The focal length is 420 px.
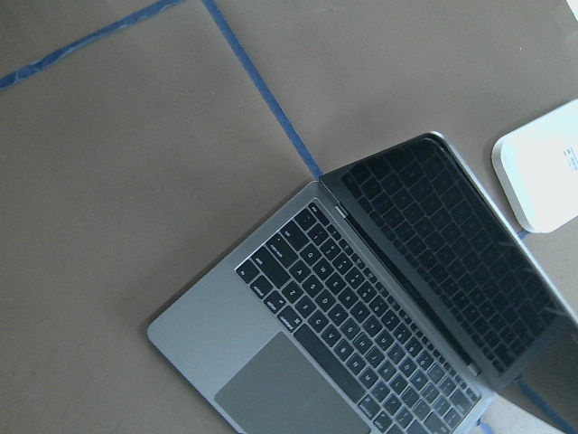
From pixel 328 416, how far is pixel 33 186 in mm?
337

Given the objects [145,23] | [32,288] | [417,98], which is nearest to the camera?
[32,288]

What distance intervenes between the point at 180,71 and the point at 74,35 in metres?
0.09

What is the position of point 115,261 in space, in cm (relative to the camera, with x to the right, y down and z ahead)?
(-15.2, 3.7, 36.7)

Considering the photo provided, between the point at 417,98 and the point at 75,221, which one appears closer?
the point at 75,221

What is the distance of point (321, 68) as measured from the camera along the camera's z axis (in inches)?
16.86

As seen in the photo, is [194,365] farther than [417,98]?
No

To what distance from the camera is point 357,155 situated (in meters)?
0.43

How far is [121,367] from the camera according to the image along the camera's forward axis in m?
0.36

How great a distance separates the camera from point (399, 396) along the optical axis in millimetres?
427

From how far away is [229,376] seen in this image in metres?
0.38

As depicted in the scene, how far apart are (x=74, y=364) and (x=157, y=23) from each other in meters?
0.31

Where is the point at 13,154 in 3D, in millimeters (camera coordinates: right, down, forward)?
(-231, -55, 350)

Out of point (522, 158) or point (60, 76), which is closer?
point (60, 76)

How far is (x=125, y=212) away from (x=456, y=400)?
1.259ft

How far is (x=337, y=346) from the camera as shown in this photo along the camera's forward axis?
41.1cm

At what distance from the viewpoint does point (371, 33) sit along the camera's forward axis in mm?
446

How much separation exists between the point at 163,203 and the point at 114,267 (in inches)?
2.72

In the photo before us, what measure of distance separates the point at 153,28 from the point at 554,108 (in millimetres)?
464

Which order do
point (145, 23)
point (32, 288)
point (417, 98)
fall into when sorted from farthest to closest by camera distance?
point (417, 98) > point (145, 23) > point (32, 288)

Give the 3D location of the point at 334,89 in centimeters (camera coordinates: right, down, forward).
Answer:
(4.6, -13.4, 43.1)

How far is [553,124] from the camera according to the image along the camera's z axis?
0.49 m

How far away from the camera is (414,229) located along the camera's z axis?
409 millimetres
